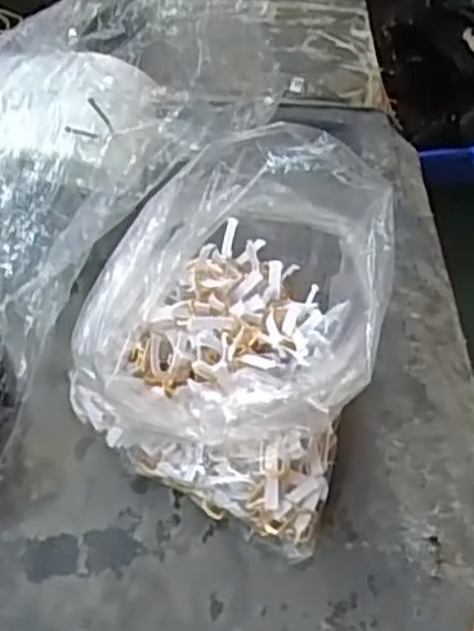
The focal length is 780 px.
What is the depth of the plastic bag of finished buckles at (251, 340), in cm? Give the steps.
Edges: (326, 131), (194, 504)
Physical size ≈ 18.2 cm
Size in pixels = √((326 − 194)² + (504 − 131)²) = 396 px
Depth = focal length × physical size ÷ size in pixels = 780 × 18.2 ÷ 396 = 35.8 cm
